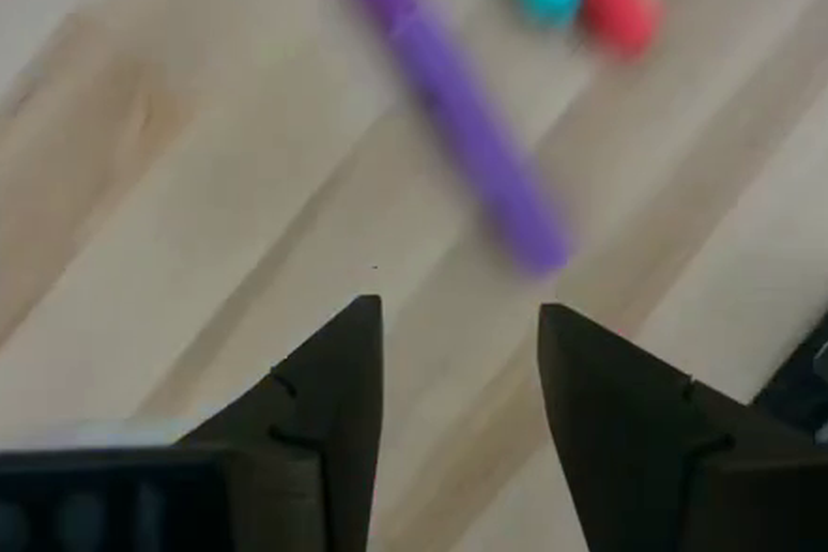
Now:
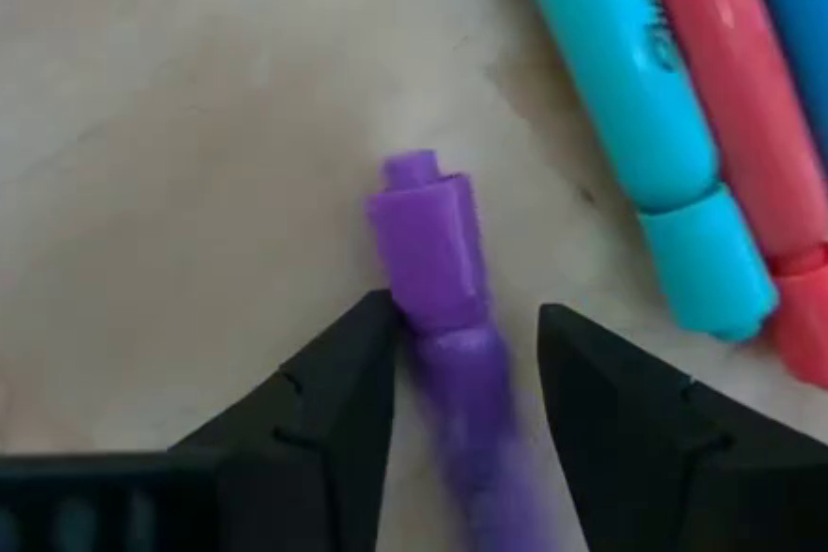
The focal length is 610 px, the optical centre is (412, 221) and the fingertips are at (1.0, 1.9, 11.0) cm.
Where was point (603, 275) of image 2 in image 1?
[481, 1]
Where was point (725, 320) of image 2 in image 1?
[550, 2]
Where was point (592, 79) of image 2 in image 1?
out of view
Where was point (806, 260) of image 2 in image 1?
out of view
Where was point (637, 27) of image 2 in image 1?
out of view
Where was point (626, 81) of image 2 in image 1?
out of view
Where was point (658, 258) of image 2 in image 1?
out of view
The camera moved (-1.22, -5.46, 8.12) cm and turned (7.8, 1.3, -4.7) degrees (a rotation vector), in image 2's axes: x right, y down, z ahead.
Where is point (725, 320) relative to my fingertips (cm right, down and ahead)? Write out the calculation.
Same point in image 1: (550, 2)
Lens distortion: small
Corrected for the turn = (550, 2) rotated by (-7.8, -1.3, 4.7) degrees = (544, 103)
Shift in y = 103 - 320 = -217 px
Pixels from centre = 103 - 221 = -118 px
Depth = (focal length * move down - pixels from centre * move ahead) / shift = (610 * (-5.46) - (-118) * 8.12) / (-217) = (-3330.6 - (-958.16)) / (-217) = -2372.44 / (-217) = 10.9 cm
Right of the camera = (x - centre x) * depth / focal length = (725 - 412) * 10.9 / 610 = 5.6 cm
Down from the camera = (y - centre y) * depth / focal length = (320 - 221) * 10.9 / 610 = 1.8 cm
Offset = (right, down, depth) - fingertips = (5.6, 1.8, 10.9) - (1.0, 1.9, 11.0) = (4.6, -0.1, -0.1) cm
If I closed now, would that point be between the fingertips? maybe
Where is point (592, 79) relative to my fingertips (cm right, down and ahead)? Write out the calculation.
Same point in image 1: out of view, so can't triangulate
Depth by eye ~ 10.0 cm
Right of the camera = (x - centre x) * depth / focal length = (592 - 412) * 10.0 / 610 = 3.0 cm
Down from the camera = (y - centre y) * depth / focal length = (79 - 221) * 10.0 / 610 = -2.3 cm
Offset = (right, down, depth) - fingertips = (3.0, -2.3, 10.0) - (1.0, 1.9, 11.0) = (2.0, -4.2, -1.0) cm
If I closed now, would that point be between the fingertips? no
